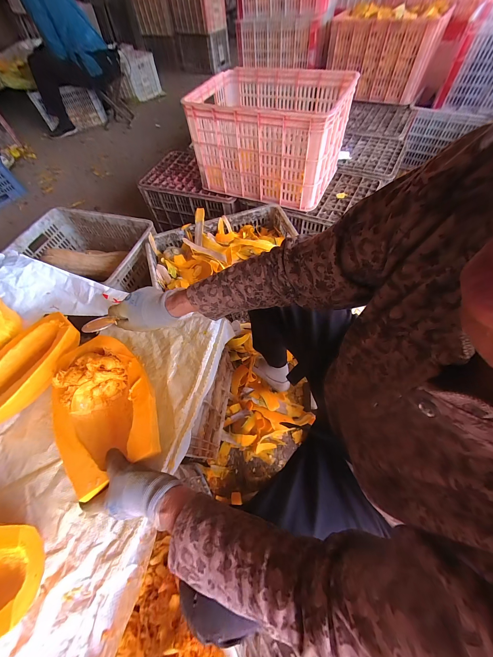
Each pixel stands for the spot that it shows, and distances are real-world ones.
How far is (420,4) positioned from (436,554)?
2.332 meters

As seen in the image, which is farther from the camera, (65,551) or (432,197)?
(65,551)

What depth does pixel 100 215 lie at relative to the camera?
988 millimetres

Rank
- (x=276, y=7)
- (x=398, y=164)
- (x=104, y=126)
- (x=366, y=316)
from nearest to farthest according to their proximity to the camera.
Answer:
1. (x=366, y=316)
2. (x=398, y=164)
3. (x=276, y=7)
4. (x=104, y=126)

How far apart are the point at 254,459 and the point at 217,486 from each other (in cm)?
13.3

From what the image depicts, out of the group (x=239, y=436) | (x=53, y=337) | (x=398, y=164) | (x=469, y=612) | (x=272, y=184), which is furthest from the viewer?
(x=398, y=164)

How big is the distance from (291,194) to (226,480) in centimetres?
102.0

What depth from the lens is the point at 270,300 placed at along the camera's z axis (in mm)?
409

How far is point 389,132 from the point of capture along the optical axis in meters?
1.175

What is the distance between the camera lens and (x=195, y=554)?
10.87 inches

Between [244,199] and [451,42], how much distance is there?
151.4 centimetres

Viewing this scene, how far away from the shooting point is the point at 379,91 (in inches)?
51.95

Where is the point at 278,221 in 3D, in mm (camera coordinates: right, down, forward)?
(128, -431, 942)

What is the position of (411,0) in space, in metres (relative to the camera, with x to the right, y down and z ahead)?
(0.887, -1.761, 1.260)

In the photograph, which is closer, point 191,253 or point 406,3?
point 191,253

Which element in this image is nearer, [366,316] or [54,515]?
[366,316]

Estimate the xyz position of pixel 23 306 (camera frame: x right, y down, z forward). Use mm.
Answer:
(-608, -59, 641)

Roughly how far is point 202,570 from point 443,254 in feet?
1.325

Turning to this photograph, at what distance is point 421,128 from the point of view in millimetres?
1266

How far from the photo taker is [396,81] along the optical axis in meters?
1.268

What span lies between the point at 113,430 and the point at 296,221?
888 millimetres

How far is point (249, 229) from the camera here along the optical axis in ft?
3.000

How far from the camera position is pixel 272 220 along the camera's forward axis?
0.944 m
